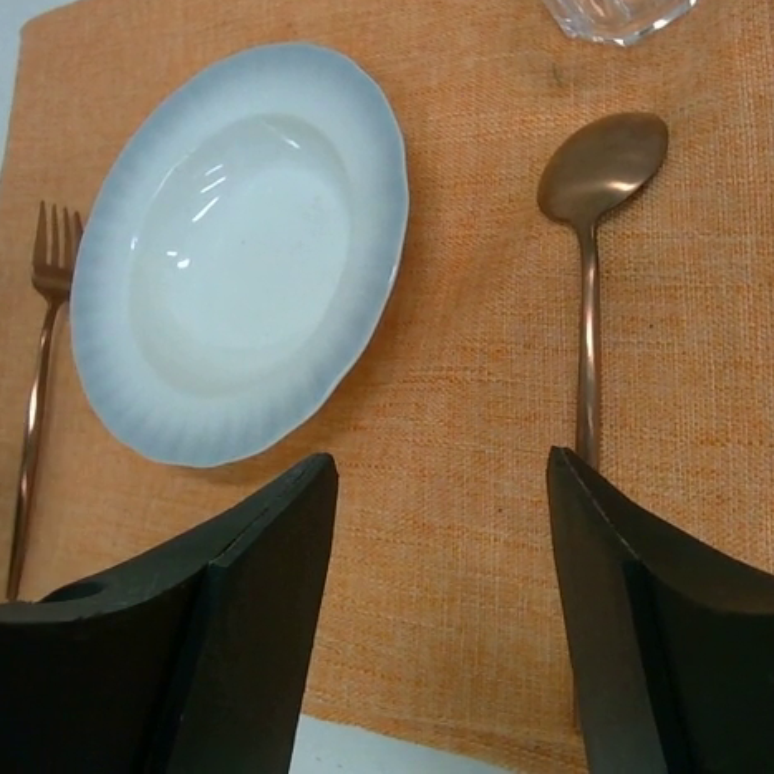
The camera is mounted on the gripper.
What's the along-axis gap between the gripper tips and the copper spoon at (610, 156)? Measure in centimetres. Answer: It's 11.7 cm.
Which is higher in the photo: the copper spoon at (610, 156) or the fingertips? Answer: The copper spoon at (610, 156) is higher in the photo.
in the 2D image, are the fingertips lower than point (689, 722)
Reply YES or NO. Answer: NO.
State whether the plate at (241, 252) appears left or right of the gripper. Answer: Left, I think.
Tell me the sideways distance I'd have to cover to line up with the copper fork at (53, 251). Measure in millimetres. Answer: It comes to 225 mm to the left.
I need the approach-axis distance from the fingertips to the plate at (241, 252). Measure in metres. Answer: Approx. 0.158 m.
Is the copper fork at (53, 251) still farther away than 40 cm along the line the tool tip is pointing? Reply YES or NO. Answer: NO
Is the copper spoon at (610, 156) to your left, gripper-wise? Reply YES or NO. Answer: NO
